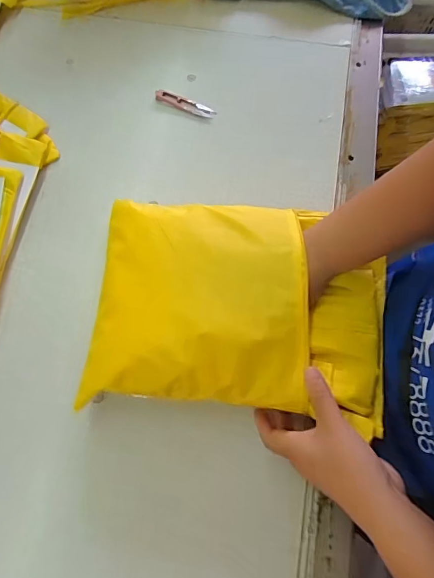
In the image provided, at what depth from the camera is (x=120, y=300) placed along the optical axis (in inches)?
17.28

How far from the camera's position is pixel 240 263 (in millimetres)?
416

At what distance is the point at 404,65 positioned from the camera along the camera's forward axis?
4.215ft

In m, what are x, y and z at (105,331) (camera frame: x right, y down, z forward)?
(-0.122, 0.042, 0.433)

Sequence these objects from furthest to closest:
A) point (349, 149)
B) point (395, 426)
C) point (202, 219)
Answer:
point (349, 149), point (202, 219), point (395, 426)

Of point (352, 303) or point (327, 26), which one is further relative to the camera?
point (327, 26)

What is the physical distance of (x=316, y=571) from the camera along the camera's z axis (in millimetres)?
446

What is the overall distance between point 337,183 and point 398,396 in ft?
0.951

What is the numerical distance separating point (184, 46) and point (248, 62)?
0.116 metres

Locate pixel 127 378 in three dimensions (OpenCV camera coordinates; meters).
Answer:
(-0.094, 0.086, 0.417)

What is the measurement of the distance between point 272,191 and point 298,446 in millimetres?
323

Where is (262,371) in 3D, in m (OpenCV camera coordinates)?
(0.041, 0.073, 0.405)

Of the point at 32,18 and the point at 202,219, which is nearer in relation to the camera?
the point at 202,219

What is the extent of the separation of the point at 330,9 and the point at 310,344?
609 millimetres

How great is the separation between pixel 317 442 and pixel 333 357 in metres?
0.076

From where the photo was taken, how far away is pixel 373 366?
1.348 feet

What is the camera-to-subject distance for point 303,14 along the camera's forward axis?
2.088 ft

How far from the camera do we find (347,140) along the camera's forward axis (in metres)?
0.568

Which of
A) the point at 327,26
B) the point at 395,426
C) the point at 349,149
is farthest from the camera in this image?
the point at 327,26

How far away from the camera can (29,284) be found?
19.80 inches

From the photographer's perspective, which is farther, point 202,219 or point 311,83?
point 311,83

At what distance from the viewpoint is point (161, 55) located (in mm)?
600

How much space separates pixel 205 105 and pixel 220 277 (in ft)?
1.053
